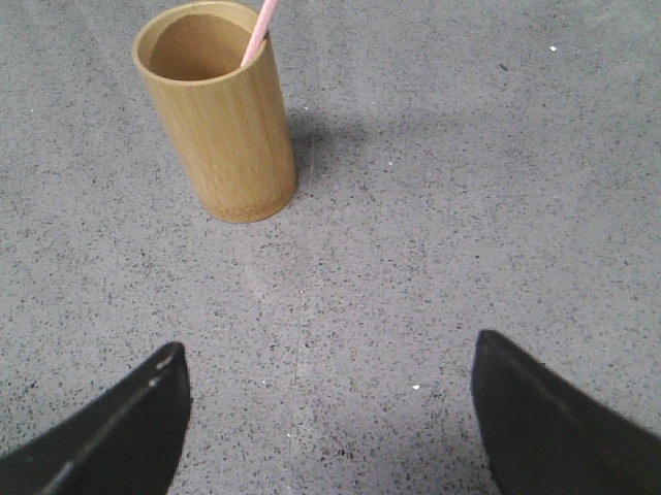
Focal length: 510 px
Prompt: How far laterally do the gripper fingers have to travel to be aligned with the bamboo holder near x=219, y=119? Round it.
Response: 3 in left

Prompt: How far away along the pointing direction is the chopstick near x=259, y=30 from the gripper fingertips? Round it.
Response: 8 in

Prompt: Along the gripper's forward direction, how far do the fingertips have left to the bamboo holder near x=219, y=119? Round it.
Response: 8 in

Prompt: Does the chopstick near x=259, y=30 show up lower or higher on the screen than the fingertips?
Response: higher

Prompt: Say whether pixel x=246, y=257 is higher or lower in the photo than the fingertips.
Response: higher

